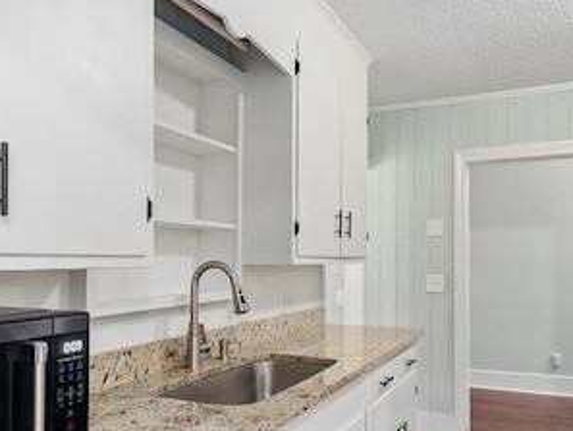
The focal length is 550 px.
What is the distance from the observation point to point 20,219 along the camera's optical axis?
1.11 m

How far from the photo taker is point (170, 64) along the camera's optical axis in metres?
2.11

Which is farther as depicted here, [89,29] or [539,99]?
[539,99]

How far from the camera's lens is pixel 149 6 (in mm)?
1462

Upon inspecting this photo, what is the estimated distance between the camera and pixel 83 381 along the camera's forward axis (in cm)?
102

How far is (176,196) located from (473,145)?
2.43m

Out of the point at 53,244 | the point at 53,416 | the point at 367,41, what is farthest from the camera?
the point at 367,41

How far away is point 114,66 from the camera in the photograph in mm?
1348

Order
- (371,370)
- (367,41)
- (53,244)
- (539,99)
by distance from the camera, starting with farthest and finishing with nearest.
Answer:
(539,99) > (367,41) > (371,370) > (53,244)

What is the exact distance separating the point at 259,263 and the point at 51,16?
1.32 metres

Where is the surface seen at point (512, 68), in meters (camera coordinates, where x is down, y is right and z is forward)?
(-0.88, 1.37, 3.24)

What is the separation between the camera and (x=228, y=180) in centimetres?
228

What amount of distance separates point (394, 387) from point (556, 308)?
10.7ft

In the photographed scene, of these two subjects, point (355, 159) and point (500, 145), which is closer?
point (355, 159)

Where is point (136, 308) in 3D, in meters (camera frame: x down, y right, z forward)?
(0.30, -0.48, 1.81)

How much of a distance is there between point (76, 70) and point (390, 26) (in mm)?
1842

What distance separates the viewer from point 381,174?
412cm

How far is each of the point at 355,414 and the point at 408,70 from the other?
2.13 meters

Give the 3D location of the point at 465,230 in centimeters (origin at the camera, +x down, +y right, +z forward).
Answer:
(11, 127, 376)

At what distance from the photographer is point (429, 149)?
13.0 ft

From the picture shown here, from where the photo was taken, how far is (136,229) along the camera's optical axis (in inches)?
55.6

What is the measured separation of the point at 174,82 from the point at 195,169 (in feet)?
1.13

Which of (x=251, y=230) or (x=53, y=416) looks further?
(x=251, y=230)
